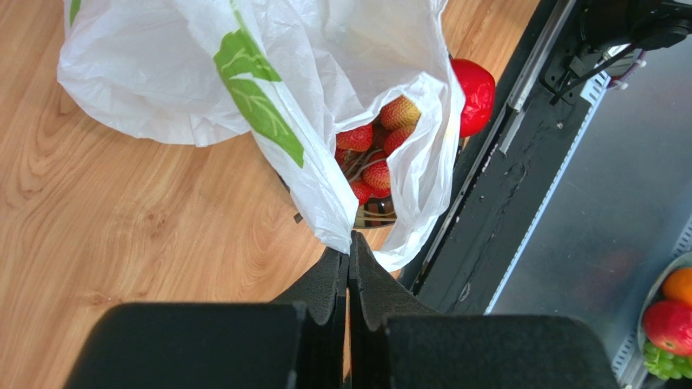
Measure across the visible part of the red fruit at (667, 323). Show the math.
Physical size: about 7.9 cm
Edge pixels: (667, 300), (667, 350)
Size in the image = 350 - 300 = 50 px
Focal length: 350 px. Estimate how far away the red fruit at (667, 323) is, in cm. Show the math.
Distance = focal length * physical size / size in the image = 350 * 7.9 / 50 = 55.3 cm
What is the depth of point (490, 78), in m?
0.323
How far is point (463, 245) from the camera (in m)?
0.462
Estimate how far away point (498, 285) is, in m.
0.495
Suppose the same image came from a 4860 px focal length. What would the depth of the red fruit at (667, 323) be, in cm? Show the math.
Distance = focal length * physical size / size in the image = 4860 * 7.9 / 50 = 767.9 cm
